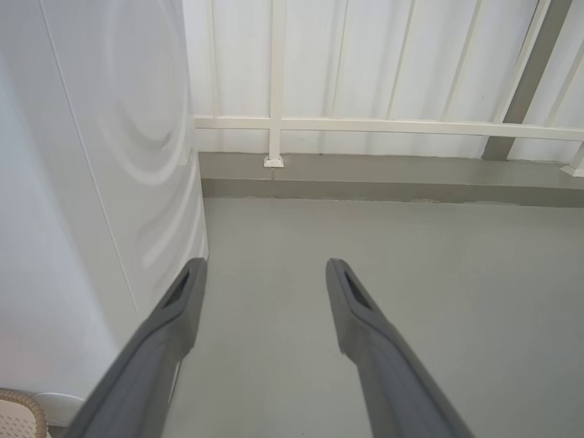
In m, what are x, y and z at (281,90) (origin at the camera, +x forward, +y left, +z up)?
(1.097, 0.041, 0.451)

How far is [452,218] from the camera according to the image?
1108 mm

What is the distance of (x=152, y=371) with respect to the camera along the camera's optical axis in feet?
0.198

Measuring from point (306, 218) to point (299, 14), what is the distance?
69.8 centimetres

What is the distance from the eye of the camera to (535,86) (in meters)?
1.237

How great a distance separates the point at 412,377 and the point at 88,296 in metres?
0.280

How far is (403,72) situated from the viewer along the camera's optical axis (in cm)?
113.6

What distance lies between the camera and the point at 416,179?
46.27 inches

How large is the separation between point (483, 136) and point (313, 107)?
2.148ft

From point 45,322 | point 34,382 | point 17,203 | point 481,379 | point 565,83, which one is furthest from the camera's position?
point 565,83

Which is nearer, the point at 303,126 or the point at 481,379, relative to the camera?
the point at 481,379

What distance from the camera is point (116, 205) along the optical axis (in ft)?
0.931

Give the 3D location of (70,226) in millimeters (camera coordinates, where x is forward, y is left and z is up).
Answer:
(215, 172, -5)

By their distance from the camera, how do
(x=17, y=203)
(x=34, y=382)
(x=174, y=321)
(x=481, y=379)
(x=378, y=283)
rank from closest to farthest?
1. (x=174, y=321)
2. (x=17, y=203)
3. (x=34, y=382)
4. (x=481, y=379)
5. (x=378, y=283)

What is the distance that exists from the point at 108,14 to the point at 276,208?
84.6 centimetres

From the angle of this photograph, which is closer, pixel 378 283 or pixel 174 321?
pixel 174 321

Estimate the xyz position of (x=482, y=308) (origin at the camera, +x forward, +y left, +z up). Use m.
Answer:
(0.740, -0.445, -0.211)

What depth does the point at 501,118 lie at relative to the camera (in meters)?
1.252

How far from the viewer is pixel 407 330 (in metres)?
0.662

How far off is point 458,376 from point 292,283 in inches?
15.15

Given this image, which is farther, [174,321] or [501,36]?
[501,36]

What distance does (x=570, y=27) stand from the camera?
115.1 cm

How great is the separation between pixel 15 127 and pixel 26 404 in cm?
35.0
